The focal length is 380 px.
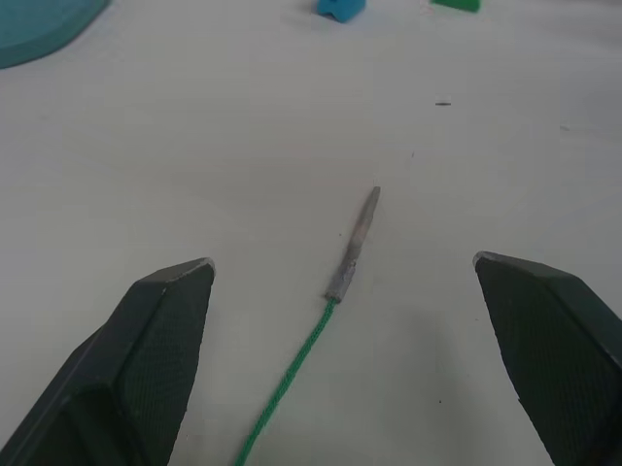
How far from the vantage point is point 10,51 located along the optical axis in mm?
206

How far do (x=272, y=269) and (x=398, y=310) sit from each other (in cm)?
4.5

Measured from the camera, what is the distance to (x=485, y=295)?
9.6 centimetres

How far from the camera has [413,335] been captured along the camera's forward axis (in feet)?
0.390

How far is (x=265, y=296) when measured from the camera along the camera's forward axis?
0.126m

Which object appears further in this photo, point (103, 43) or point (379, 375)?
point (103, 43)

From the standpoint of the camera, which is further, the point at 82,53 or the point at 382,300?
the point at 82,53

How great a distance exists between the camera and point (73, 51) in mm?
218

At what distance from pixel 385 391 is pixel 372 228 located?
6.0cm

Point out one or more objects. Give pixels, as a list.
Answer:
- lace [307, 346]

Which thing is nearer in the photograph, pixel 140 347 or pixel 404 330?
pixel 140 347

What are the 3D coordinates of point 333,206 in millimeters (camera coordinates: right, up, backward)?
(9, 10, -152)

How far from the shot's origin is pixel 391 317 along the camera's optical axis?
12.3 cm

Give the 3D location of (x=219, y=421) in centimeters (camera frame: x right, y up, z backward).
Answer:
(-2.5, -5.2, -10.2)

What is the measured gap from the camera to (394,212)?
0.151m

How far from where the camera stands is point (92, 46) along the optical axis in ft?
0.732

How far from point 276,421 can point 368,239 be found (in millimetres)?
70
